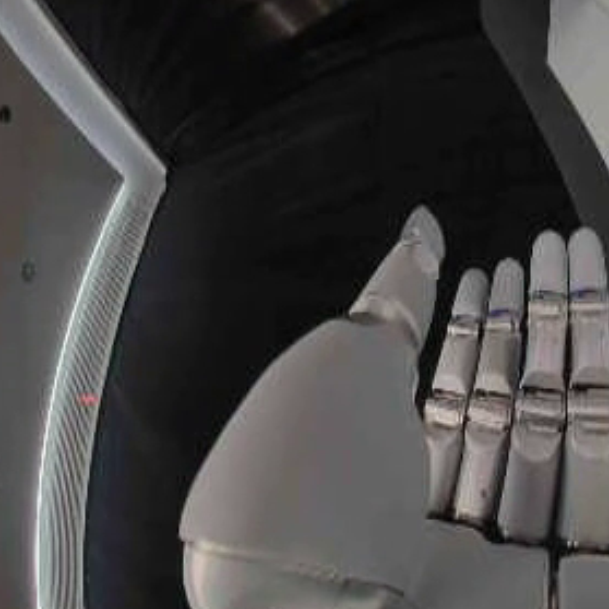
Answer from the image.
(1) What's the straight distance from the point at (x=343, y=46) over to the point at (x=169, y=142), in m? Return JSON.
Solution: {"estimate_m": 1.364}
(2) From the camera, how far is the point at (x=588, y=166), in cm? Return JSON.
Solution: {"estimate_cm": 21.9}
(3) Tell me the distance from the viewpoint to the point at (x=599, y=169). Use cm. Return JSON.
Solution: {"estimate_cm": 19.5}
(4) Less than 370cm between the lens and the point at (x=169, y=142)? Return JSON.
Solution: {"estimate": true}
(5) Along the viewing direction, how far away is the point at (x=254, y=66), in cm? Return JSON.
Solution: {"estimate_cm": 154.0}
